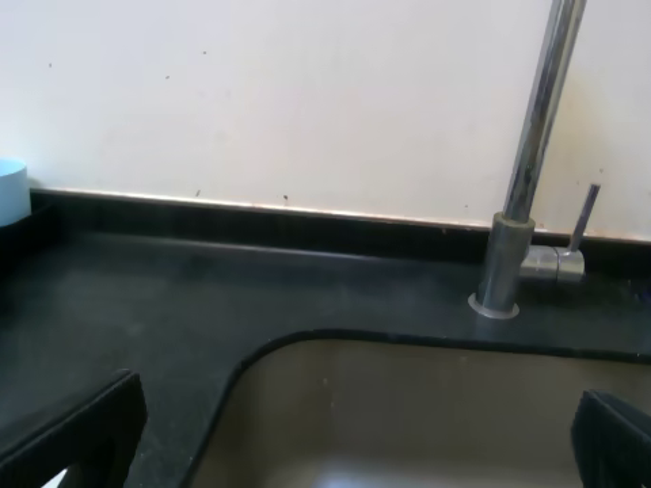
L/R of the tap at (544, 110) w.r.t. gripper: right
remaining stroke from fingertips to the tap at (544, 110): 0.30 m
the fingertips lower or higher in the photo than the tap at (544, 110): lower
